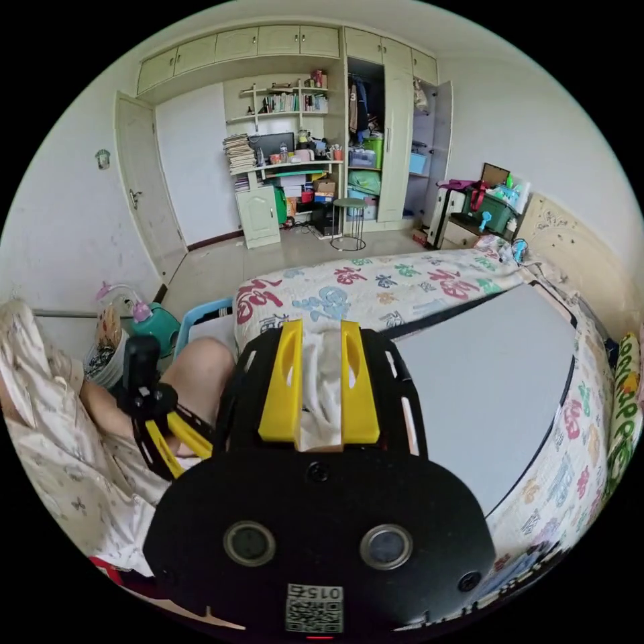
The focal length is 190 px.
the spot at pixel <448, 213> depth from viewpoint (m) = 2.2
the spot at pixel <346, 242> distance to camera (m) = 3.1
camera range to the spot at pixel <237, 185> (m) = 2.4
the spot at pixel <296, 166> range from camera (m) = 2.4
the spot at pixel <467, 383> distance to camera (m) = 0.5
